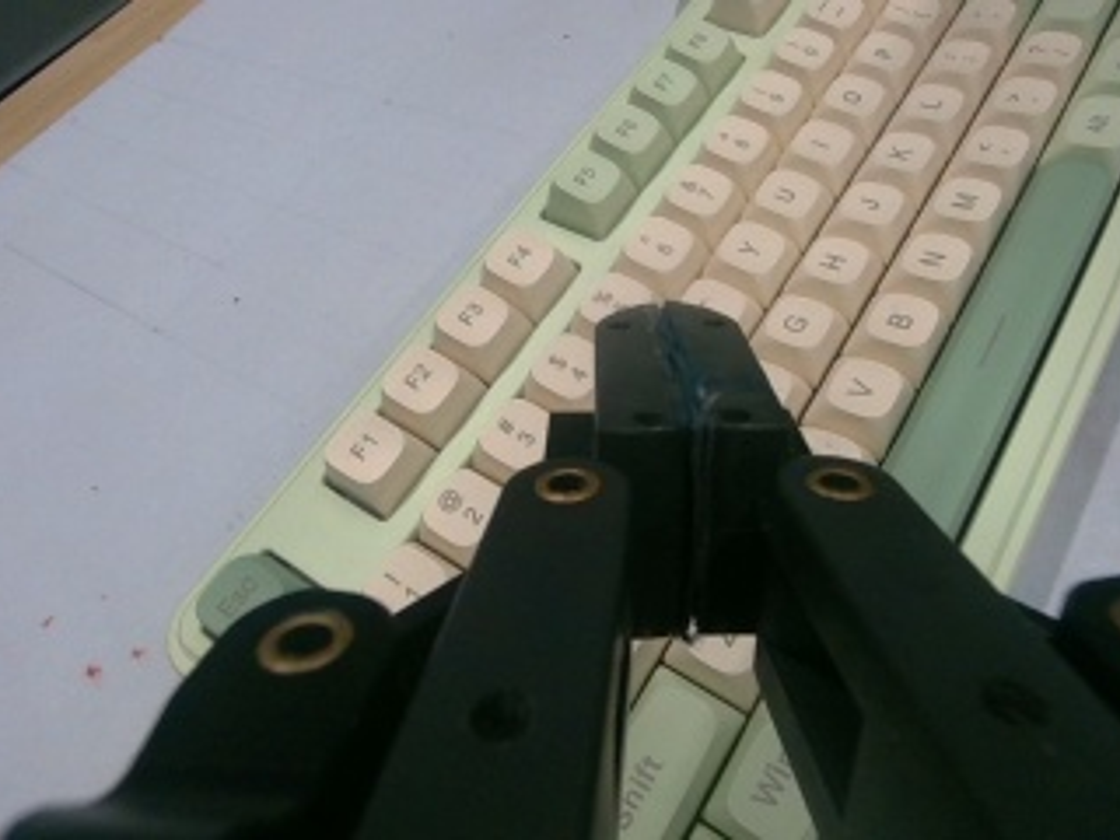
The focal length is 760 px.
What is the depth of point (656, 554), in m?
0.081
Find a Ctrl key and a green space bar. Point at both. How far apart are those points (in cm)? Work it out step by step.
Ctrl key: pixel (257, 579), depth ≈ 14.8 cm
Green space bar: pixel (943, 456), depth ≈ 14.5 cm
Gap in the image plane ≈ 13.5 cm
Depth gap = 14.8 - 14.5 = 0.3 cm
Distance = √(gap in the image plane² + depth gap²) = √(13.5² + 0.3²) = 13.5 cm
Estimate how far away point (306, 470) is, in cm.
17.0
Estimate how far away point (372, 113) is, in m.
0.289
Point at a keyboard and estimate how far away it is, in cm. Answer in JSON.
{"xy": [873, 173], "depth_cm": 18.4}
